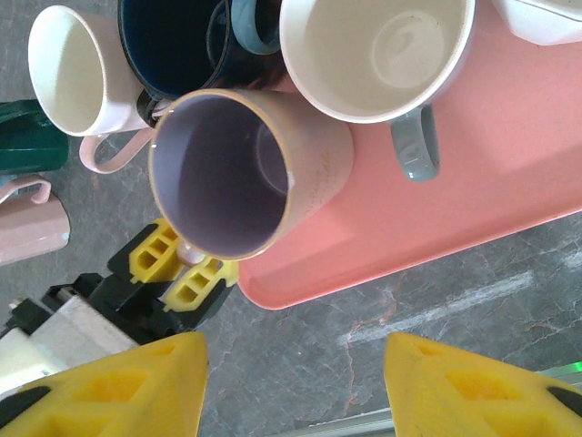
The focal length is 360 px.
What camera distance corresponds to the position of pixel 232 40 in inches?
7.62

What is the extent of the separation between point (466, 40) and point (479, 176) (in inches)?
4.78

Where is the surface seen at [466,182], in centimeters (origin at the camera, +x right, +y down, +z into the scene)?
(11.4, -2.2, 23.6)

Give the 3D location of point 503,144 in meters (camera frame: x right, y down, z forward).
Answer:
(0.131, -0.045, 0.221)

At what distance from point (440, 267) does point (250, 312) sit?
0.632 ft

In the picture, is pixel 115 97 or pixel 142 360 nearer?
pixel 142 360

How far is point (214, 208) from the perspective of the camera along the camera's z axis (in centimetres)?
22.0

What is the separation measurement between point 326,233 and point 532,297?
152 millimetres

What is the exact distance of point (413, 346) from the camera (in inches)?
3.16

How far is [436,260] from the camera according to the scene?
0.262m

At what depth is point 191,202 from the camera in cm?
20.9

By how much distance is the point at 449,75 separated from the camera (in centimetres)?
14.0

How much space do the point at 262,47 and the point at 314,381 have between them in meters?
0.300

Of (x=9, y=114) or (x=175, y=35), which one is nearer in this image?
(x=175, y=35)

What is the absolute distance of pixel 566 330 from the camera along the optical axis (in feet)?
0.767

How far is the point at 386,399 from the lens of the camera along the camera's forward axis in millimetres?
314

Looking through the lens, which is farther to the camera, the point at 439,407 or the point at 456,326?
the point at 456,326
